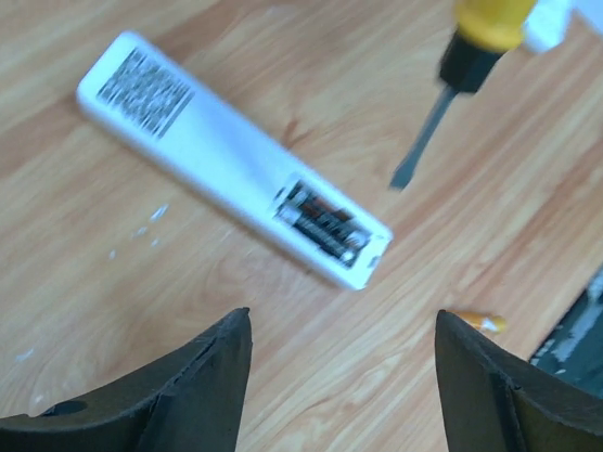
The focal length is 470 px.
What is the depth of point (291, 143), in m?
0.237
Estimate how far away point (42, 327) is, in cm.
19.1
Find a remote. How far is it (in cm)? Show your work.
Location: (204, 141)
Endpoints: (96, 61), (372, 275)
Apparent span = sqrt((372 - 96)**2 + (275 - 61)**2) = 349 px
Physical span ~ 15.0 cm
Depth = focal length * physical span / apparent span = 470 * 15.0 / 349 = 20.2 cm
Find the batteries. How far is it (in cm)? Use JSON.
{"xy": [321, 222], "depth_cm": 22.4}
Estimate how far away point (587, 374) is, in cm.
32.7
